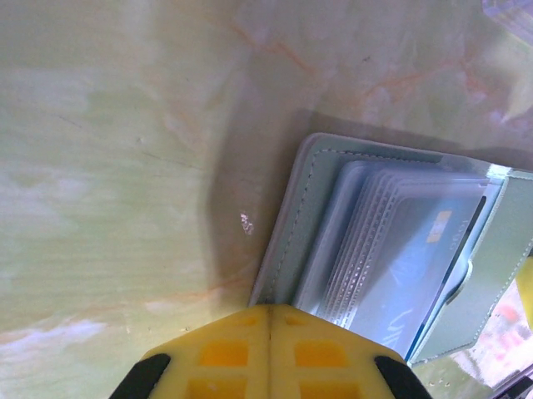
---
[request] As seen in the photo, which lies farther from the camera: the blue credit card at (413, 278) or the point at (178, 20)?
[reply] The blue credit card at (413, 278) lies farther out.
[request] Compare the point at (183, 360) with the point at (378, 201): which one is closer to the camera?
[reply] the point at (183, 360)
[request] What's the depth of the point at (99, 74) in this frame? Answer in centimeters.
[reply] Depth: 5.2 centimetres.
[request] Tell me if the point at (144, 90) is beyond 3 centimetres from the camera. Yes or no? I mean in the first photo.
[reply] yes
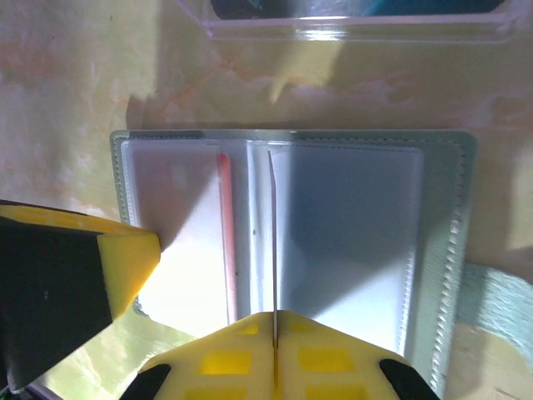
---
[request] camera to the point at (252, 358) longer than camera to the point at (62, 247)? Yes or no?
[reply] no
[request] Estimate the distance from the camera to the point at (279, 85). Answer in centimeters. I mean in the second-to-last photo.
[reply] Roughly 6.9 centimetres.
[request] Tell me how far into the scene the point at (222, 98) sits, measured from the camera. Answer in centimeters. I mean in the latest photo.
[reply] 13.5 centimetres, roughly.
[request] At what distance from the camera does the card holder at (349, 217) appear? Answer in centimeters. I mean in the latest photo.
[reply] Close to 11.2 centimetres.
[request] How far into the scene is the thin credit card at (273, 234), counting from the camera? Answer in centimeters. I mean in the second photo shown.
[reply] The thin credit card at (273, 234) sits about 12.4 centimetres away.
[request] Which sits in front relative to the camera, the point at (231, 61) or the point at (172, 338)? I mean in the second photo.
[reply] The point at (231, 61) is the nearer one.
